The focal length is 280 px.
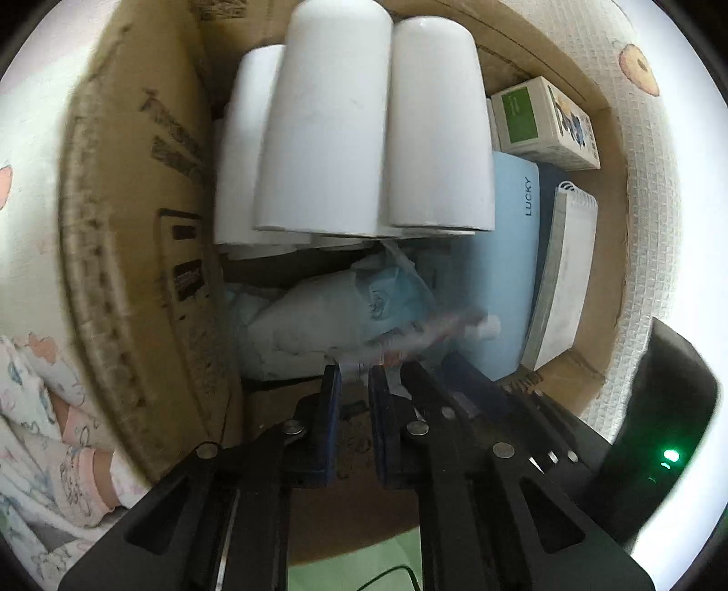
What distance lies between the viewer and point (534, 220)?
0.16 m

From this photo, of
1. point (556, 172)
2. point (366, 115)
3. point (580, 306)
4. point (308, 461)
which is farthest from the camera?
point (580, 306)

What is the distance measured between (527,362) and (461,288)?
9.2 centimetres

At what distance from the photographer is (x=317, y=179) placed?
9.3 centimetres

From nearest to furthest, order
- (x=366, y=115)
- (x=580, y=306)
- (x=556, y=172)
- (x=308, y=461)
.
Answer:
(x=308, y=461) < (x=366, y=115) < (x=556, y=172) < (x=580, y=306)

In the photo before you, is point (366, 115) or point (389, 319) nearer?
point (366, 115)

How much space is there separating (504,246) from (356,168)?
0.12 m

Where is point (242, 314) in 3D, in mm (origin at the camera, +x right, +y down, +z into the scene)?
(-93, 10, 208)

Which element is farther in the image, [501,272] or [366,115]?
[501,272]

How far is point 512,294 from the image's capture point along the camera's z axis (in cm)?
17.2

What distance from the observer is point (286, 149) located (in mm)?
90

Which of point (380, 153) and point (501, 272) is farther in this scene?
point (501, 272)

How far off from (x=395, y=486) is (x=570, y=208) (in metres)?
0.20

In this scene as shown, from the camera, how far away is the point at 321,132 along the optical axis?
0.291 ft

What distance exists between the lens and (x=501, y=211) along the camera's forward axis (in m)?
0.15

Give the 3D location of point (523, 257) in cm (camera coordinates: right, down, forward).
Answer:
(11.0, -3.0, 16.6)

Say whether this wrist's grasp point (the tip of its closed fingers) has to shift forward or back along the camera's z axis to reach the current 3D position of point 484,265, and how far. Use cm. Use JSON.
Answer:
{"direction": "forward", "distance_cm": 3.1}

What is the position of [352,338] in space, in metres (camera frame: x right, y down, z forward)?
(-0.006, 0.026, 0.204)

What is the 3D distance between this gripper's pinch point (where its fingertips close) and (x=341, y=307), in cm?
7.6

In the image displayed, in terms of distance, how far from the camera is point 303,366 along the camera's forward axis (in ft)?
0.72

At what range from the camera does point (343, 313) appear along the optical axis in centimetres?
20.0

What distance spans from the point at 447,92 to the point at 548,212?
0.12 m

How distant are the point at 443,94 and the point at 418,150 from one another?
0.097 ft

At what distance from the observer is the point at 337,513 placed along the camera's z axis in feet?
0.33

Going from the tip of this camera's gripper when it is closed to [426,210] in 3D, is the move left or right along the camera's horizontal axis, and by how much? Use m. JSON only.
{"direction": "right", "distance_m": 0.026}

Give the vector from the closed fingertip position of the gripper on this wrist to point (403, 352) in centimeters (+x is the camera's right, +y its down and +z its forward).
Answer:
(2.5, -0.6, 2.6)

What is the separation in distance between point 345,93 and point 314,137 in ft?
0.08
